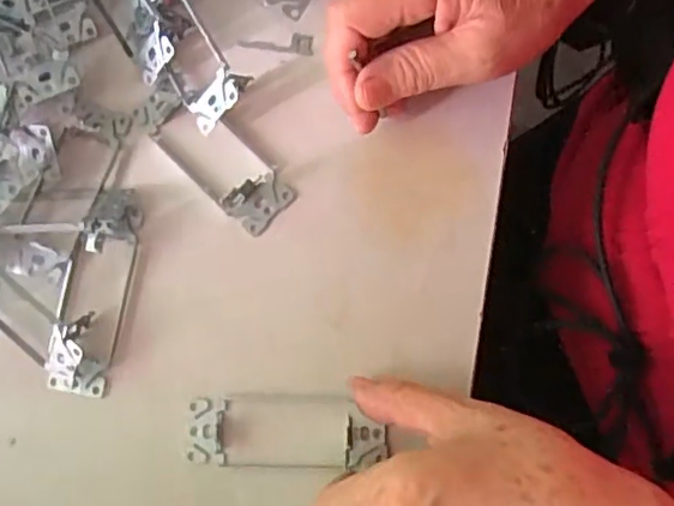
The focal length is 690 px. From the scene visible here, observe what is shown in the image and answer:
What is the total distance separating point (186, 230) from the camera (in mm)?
383

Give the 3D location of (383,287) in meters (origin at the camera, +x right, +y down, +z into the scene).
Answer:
(0.025, 0.018, 0.369)

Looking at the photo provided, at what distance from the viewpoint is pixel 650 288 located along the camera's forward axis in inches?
14.34

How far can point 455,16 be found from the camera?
1.071ft

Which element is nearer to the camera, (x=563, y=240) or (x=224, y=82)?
(x=224, y=82)

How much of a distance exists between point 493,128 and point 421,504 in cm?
20.0

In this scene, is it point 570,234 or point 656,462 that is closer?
point 656,462

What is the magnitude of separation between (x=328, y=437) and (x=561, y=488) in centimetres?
12.8

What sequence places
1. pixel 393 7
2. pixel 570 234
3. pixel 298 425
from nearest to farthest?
1. pixel 393 7
2. pixel 298 425
3. pixel 570 234

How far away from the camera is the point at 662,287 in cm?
35.1

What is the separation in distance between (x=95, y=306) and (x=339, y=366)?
5.54 inches

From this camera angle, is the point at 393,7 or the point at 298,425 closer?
the point at 393,7

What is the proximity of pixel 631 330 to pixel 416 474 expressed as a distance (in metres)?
0.18

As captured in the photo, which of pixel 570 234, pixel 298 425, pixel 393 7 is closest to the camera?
pixel 393 7

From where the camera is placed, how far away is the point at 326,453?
13.89 inches

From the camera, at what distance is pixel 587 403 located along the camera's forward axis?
1.308 feet

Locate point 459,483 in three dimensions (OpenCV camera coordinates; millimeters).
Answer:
(48, 91, 269)

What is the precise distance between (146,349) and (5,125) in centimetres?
14.5

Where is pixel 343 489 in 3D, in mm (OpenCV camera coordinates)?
(3, 102, 296)

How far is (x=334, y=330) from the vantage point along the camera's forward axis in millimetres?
368

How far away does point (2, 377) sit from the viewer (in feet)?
1.25

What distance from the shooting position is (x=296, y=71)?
0.40 m

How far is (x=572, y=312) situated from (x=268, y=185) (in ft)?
0.63
